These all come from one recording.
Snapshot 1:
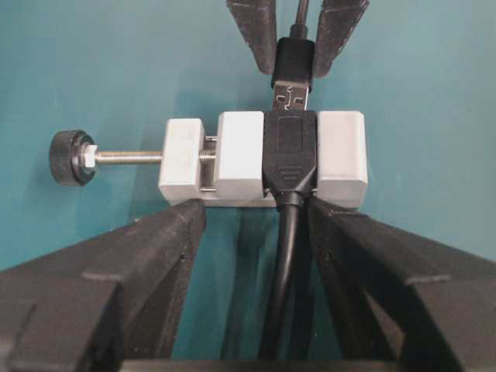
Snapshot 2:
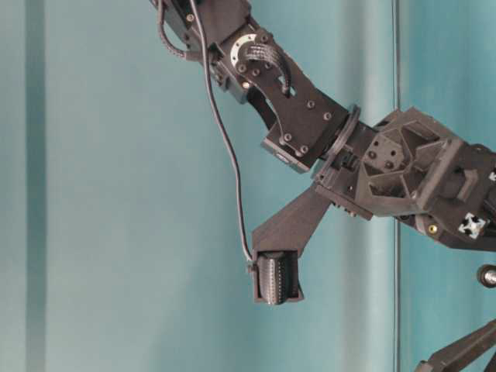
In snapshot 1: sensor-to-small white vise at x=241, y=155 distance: 14 centimeters.
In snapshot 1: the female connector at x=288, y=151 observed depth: 15 centimeters.
